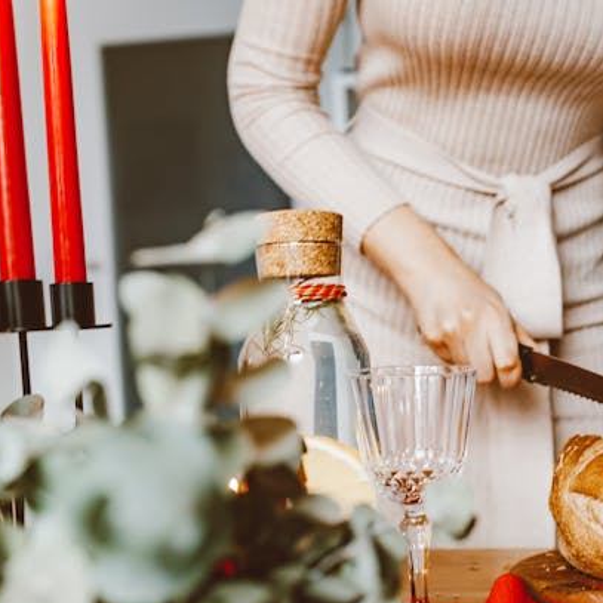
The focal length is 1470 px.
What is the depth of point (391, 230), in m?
1.364
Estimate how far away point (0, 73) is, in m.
0.882
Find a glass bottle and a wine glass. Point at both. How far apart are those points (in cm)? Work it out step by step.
Glass bottle: pixel (308, 326), depth ~ 109.5 cm
Wine glass: pixel (417, 455), depth ~ 102.1 cm
Offset across the image ~ 12.1 cm
Depth offset = 109.5 - 102.1 = 7.4 cm
Straight-line distance = sqrt(offset across the image**2 + depth offset**2) = sqrt(12.1**2 + 7.4**2) = 14.2 cm
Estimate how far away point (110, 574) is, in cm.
65.3
